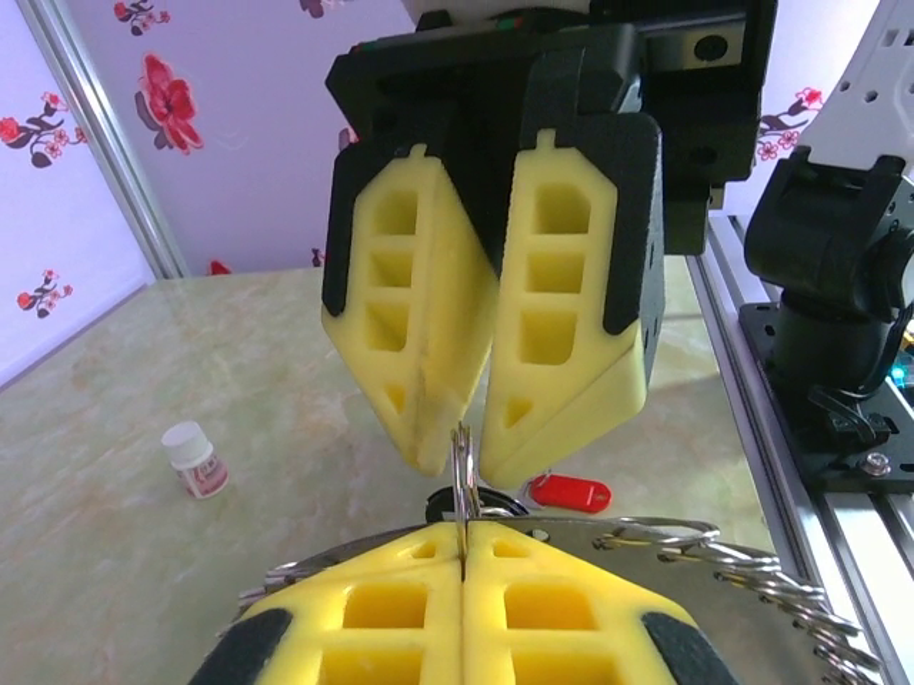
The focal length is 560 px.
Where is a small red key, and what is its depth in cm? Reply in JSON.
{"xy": [586, 495], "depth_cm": 33.4}
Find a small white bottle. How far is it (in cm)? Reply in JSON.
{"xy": [202, 471], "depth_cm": 38.7}
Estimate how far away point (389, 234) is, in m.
0.12
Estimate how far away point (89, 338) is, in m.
0.67
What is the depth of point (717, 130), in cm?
12.2
